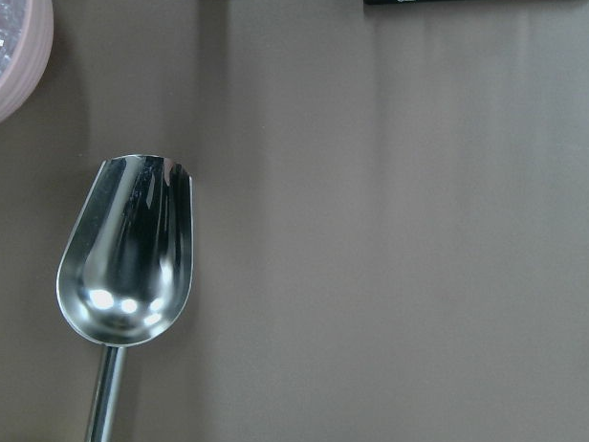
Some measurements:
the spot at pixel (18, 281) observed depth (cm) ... 36.3
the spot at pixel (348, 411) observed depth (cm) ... 38.3
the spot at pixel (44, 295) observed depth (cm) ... 36.5
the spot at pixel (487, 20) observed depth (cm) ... 37.1
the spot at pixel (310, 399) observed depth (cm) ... 38.1
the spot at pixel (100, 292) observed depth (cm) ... 32.9
